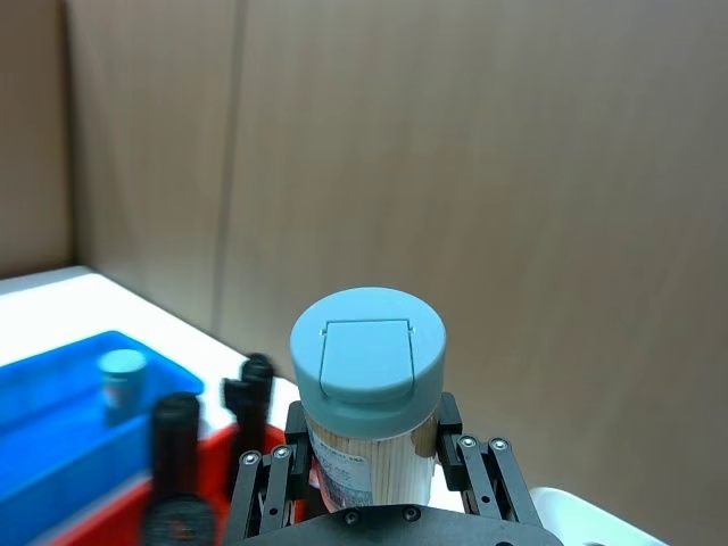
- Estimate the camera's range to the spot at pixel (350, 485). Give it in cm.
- The camera is 13.4 centimeters from the spot at pixel (350, 485).
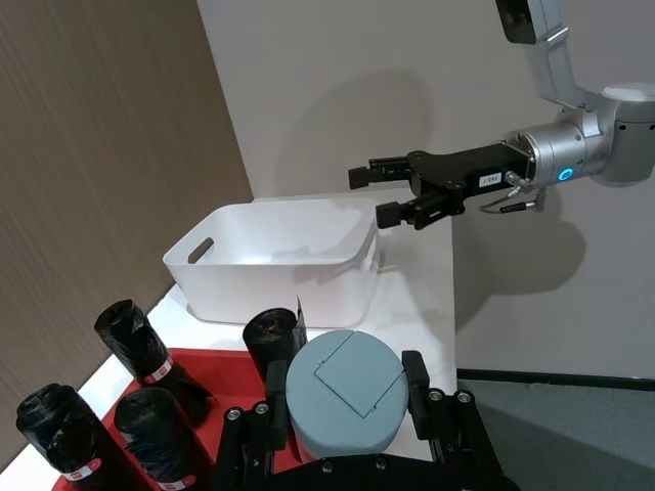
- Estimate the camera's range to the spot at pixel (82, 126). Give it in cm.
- The camera is 57.1 centimeters from the spot at pixel (82, 126).
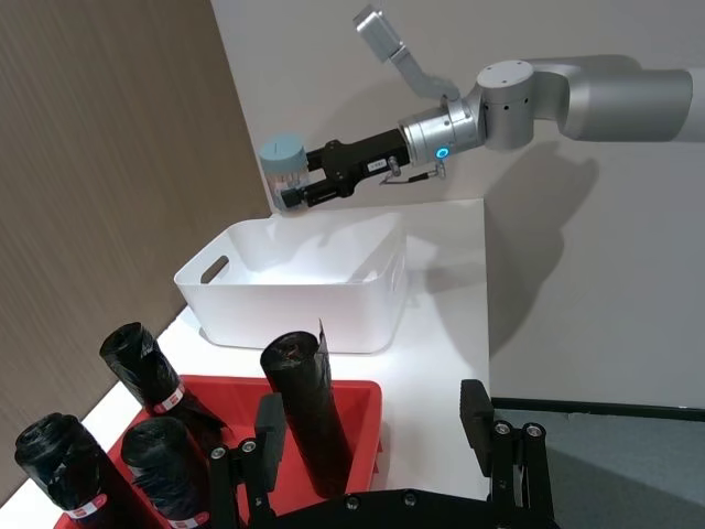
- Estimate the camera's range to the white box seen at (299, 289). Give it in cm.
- The camera is 52.1 centimeters from the white box seen at (299, 289).
